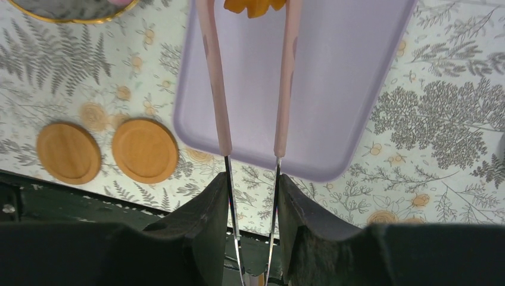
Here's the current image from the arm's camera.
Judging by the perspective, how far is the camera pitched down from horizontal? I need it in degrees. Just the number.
71
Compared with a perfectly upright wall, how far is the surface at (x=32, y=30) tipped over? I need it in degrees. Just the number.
90
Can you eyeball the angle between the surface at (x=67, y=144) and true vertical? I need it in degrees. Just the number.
89
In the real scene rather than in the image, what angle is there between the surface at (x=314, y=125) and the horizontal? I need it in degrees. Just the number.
1
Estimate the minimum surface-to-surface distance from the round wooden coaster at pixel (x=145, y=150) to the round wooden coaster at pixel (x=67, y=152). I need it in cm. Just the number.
2.1
